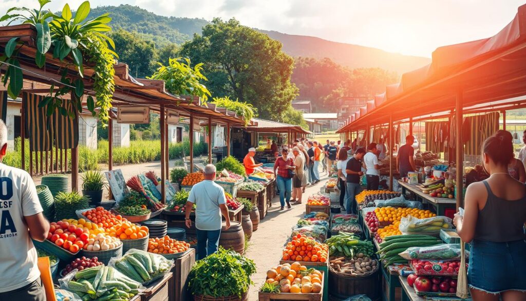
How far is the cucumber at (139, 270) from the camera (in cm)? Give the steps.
Edges: (129, 255), (149, 280)
Real size ≈ 32.0 cm
Size in the image = √((149 − 129)² + (280 − 255)²) = 32 px
Focal length ≈ 420 px
Depth = focal length × real size / size in the image = 420 × 32.0 / 32 = 420.0 cm
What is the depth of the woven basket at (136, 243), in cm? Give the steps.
Edges: (122, 246), (148, 243)
Real size ≈ 31.9 cm
Size in the image = √((148 − 122)² + (246 − 243)²) = 26 px
Depth = focal length × real size / size in the image = 420 × 31.9 / 26 = 515.3 cm
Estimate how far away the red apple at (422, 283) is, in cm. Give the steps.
Edges: (413, 284), (431, 284)
Real size ≈ 16.8 cm
Size in the image = 431 − 413 = 18 px
Depth = focal length × real size / size in the image = 420 × 16.8 / 18 = 392.0 cm
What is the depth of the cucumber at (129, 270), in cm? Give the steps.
Edges: (116, 260), (143, 281)
Real size ≈ 34.5 cm
Size in the image = √((143 − 116)² + (281 − 260)²) = 34 px
Depth = focal length × real size / size in the image = 420 × 34.5 / 34 = 426.2 cm
